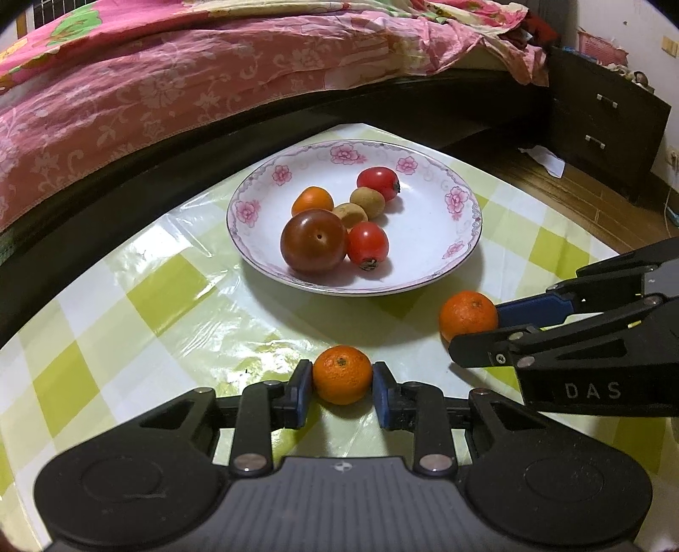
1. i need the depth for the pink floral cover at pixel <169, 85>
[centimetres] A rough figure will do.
Somewhere near 20 cm.
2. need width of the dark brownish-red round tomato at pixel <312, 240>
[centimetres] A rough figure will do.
I'd say 4 cm.
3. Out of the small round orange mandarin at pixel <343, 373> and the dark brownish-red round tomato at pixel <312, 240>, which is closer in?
Looks like the small round orange mandarin.
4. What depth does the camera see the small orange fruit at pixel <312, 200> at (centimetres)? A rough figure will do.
22 cm.
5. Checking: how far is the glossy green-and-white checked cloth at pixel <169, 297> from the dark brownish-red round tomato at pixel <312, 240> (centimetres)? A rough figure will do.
Somewhere around 11 cm.
